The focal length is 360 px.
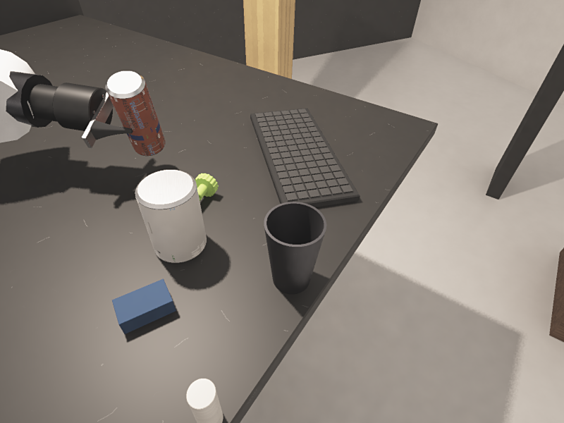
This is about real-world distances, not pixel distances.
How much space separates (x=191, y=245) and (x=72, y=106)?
27.3 centimetres

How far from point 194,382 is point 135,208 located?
338mm

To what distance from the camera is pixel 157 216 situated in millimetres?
425

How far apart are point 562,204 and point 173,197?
227.8 centimetres

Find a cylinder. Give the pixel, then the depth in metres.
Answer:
[204,402], 0.301 metres

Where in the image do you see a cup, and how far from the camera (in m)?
(293, 230), 0.455 m

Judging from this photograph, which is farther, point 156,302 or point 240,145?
point 240,145

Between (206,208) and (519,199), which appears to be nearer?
(206,208)

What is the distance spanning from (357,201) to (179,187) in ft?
0.97

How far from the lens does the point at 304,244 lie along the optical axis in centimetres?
38.1

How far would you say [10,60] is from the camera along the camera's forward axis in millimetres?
555

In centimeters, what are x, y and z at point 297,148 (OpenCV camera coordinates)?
(2.9, -11.9, 67.1)

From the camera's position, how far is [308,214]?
1.418 feet

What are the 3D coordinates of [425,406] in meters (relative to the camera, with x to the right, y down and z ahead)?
(0.486, 0.660, 1.208)

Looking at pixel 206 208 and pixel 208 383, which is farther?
pixel 206 208

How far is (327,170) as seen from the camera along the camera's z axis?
0.62 meters

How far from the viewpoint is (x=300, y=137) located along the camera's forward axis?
0.70m

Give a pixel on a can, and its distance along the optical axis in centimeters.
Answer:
[172, 215], 42.7 centimeters

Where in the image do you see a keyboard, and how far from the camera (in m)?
(301, 159), 0.646 m

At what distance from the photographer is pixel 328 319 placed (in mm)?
1432

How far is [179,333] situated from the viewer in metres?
0.42
